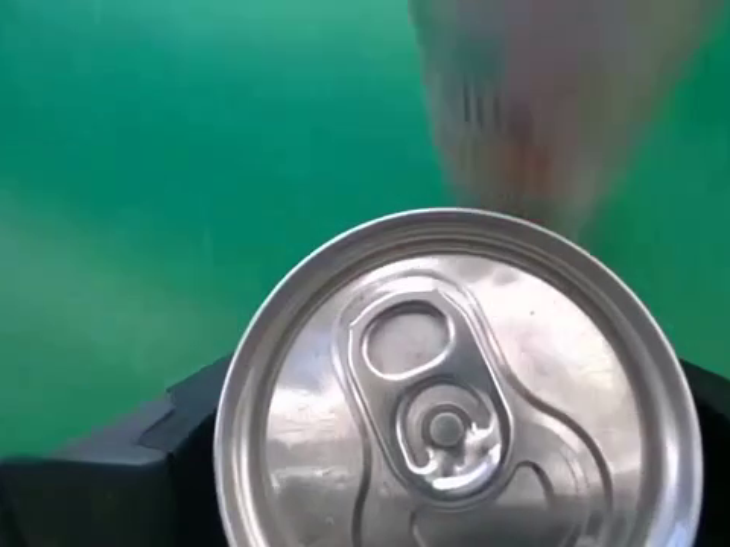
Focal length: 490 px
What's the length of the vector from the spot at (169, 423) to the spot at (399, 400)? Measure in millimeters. 32
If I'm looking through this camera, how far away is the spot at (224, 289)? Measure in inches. 8.1
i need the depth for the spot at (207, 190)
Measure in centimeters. 21.7
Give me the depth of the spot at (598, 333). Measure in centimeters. 7.6
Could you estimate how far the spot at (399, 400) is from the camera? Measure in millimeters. 76
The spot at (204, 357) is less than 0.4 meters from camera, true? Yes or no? yes
